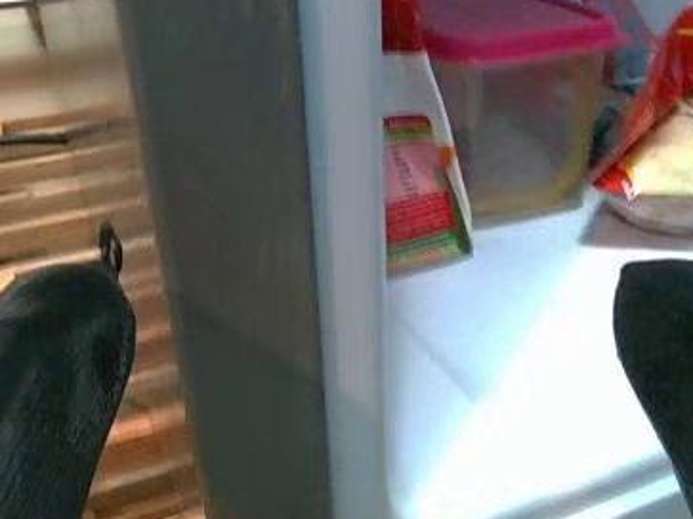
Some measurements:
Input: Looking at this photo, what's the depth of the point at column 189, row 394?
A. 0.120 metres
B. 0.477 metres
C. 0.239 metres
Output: A.
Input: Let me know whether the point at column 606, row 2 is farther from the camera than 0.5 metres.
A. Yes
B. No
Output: B.
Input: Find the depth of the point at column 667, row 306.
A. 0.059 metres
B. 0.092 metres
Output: B.
